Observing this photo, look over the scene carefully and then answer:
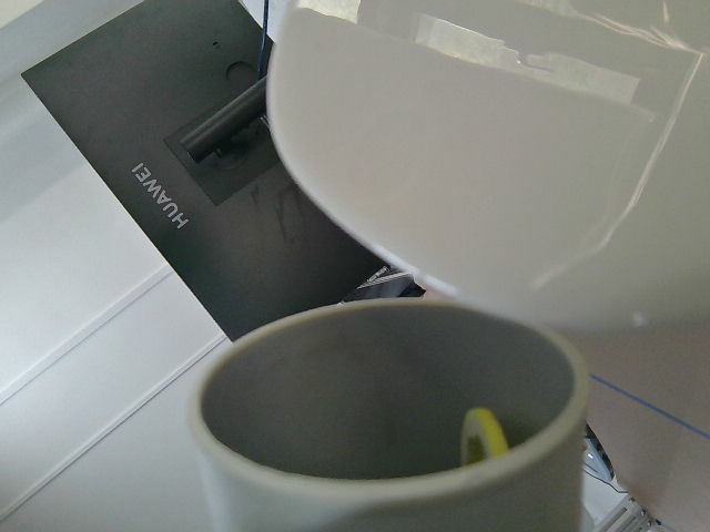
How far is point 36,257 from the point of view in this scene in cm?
225.2

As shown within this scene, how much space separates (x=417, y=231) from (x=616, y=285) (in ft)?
0.211

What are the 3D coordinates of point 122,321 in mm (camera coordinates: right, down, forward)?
(-1102, 272, 2417)

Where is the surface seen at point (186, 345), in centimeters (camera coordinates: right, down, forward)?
(-83.9, 40.1, 253.9)

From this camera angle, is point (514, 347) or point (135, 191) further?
point (135, 191)

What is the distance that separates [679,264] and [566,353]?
0.069 m

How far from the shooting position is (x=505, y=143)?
15.9cm

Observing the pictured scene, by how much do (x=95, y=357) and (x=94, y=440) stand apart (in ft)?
1.354

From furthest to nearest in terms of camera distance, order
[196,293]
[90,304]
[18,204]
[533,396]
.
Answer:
[90,304] > [18,204] > [196,293] > [533,396]

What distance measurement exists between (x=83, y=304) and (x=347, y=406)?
8.310 feet

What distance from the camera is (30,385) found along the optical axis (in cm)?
231.8

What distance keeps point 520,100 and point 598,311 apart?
73 mm

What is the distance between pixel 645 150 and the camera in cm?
15.5

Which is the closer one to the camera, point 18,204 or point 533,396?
point 533,396

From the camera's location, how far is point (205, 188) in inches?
27.86

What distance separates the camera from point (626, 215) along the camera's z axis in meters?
0.153

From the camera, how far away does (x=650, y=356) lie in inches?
21.20

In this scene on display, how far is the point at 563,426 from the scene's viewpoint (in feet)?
0.319

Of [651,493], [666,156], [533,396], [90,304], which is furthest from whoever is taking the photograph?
[90,304]

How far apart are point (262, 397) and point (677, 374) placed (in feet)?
1.718

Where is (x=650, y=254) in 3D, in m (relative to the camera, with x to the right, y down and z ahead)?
(0.090, -0.003, 0.157)

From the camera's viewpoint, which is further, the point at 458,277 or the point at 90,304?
the point at 90,304

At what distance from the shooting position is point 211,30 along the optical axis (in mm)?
748
